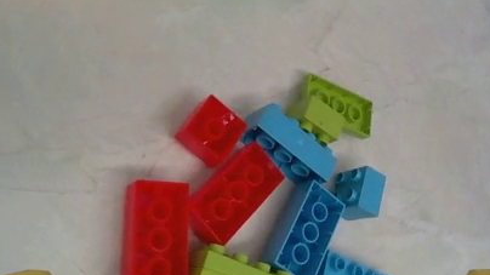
Measured across, the red lego at [211, 132] comes to 3.4 cm.
The distance from the red lego at [211, 132] to the blue brick at [306, 225] is 8.7 cm.
Between the lime brick at [347, 102] and the blue brick at [306, 225], the one that lies farther from the camera is the lime brick.
